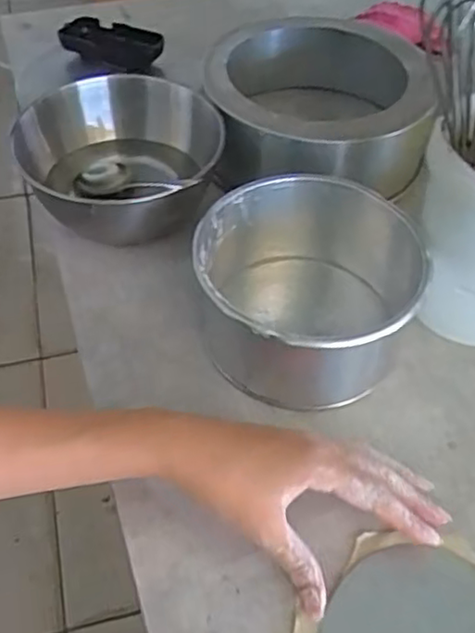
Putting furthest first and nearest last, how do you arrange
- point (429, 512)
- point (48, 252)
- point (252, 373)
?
point (48, 252) → point (252, 373) → point (429, 512)

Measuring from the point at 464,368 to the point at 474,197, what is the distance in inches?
5.12

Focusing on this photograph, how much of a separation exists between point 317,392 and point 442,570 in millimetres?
128

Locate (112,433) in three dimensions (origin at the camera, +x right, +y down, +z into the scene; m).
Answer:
(-0.067, 0.062, 0.357)

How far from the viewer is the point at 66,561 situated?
0.858 meters

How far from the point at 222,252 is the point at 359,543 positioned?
0.767ft

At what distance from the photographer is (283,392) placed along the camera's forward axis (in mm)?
446

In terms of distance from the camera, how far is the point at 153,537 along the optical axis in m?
0.383

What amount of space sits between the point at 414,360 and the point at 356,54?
0.334m

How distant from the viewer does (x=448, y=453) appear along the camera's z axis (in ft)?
1.397

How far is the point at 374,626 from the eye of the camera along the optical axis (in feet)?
1.170

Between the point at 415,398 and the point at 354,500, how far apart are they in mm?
113

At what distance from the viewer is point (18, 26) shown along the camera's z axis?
2.462ft

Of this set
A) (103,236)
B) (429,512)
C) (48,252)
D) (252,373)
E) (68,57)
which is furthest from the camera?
(48,252)

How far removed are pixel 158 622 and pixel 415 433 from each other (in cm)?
19.5

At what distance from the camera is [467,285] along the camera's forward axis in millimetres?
436

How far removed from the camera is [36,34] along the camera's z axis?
74.7cm

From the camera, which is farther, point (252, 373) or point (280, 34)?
point (280, 34)

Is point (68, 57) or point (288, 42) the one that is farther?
point (68, 57)

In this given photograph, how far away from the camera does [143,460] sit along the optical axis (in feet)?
1.165

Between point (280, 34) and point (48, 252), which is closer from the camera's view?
point (280, 34)

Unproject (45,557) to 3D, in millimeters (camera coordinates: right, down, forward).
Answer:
(-244, 306, 861)

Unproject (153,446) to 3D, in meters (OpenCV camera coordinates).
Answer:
(-0.045, 0.069, 0.357)
